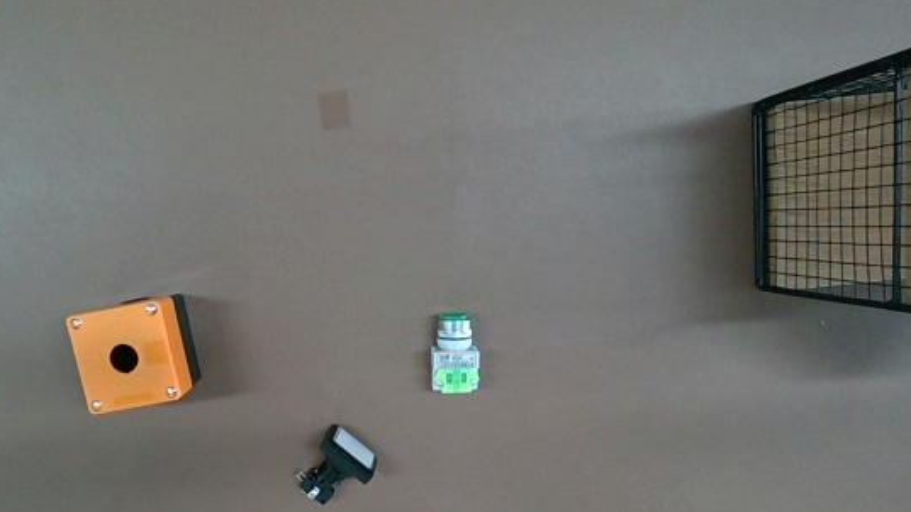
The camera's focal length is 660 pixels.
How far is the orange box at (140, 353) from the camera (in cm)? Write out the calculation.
Physical size ≈ 8.4 cm
Edge pixels: (79, 367), (191, 343)
Size in pixels = √((191 − 79)² + (367 − 343)²) = 115 px
Distance from the camera = focal length × physical size ÷ size in pixels = 660 × 8.4 ÷ 115 = 48.2 cm
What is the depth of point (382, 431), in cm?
56.7
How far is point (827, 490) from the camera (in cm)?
58.6
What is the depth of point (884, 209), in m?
0.50
